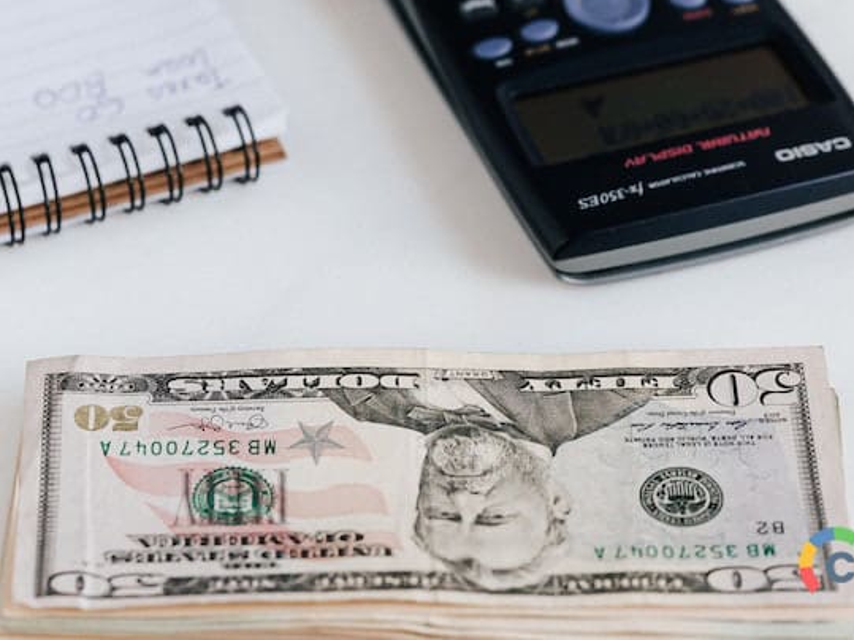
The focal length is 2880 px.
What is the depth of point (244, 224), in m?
0.659
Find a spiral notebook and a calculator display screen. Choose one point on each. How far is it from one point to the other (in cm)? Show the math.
Spiral notebook: at (26, 37), depth: about 68.5 cm
Calculator display screen: at (656, 103), depth: about 66.6 cm
Gap across the image: about 14.9 cm
Depth gap = 68.5 - 66.6 = 1.9 cm
Total distance = sqrt(gap across the image^2 + depth gap^2) = sqrt(14.9^2 + 1.9^2) = 15.0 cm
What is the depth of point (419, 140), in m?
0.681
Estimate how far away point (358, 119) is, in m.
0.687
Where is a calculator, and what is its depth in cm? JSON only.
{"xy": [599, 26], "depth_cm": 68.2}
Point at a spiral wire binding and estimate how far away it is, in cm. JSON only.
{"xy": [102, 186], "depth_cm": 65.2}
